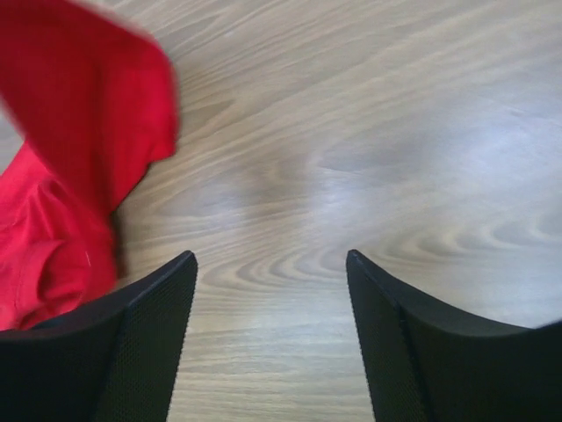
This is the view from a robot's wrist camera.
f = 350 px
depth of the spot at pixel (223, 110)
A rough figure will do. Answer: 11 inches
depth of the spot at pixel (371, 116)
A rough figure will do. Answer: 9 inches
depth of the spot at pixel (511, 254)
A rough figure will do. Answer: 8 inches
depth of the spot at pixel (485, 177)
A rough figure will do. Answer: 8 inches
depth of the spot at pixel (165, 381)
A rough figure will do. Answer: 4 inches
depth of the spot at pixel (221, 232)
A rough figure will do. Answer: 11 inches
